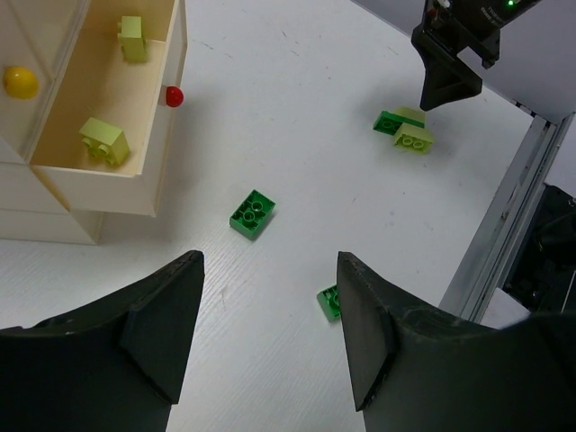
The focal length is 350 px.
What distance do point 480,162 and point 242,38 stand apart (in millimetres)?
409

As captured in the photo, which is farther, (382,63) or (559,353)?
(382,63)

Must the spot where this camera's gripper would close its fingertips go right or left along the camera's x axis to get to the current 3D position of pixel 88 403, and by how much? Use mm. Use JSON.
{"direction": "left", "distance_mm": 31}

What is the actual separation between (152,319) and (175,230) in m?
0.32

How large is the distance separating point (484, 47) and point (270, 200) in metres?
0.28

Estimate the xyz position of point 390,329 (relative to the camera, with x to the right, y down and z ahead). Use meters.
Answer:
(0.023, 0.023, 0.075)

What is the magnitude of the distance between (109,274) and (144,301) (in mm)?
319

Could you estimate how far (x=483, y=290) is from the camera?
0.44 meters

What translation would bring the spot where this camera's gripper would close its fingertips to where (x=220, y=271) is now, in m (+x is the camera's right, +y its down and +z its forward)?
(-0.061, 0.041, 0.243)

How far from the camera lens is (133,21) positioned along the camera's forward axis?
365mm

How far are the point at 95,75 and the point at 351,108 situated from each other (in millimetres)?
338

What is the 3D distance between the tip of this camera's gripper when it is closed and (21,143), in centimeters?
19.5

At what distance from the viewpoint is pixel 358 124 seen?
514 mm

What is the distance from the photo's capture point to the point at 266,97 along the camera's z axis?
0.51m

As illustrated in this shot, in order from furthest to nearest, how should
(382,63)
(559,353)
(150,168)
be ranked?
1. (382,63)
2. (150,168)
3. (559,353)

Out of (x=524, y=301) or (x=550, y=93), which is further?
(x=550, y=93)

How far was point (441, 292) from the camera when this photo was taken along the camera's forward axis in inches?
16.79

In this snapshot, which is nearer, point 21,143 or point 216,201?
point 21,143

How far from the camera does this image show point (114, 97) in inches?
14.17

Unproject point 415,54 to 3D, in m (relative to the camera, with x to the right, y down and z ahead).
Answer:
(0.230, -0.283, 0.602)

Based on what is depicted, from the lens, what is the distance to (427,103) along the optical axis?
432mm

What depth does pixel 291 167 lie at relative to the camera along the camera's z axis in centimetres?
46.4

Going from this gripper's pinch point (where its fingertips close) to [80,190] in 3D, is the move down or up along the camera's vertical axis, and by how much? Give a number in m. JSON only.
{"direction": "up", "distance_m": 0.039}

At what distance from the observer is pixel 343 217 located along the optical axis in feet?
1.46

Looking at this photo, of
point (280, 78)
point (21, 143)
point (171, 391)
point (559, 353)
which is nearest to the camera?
point (559, 353)

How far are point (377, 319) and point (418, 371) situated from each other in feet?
0.08

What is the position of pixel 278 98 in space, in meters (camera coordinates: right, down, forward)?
(-0.004, -0.174, 0.509)
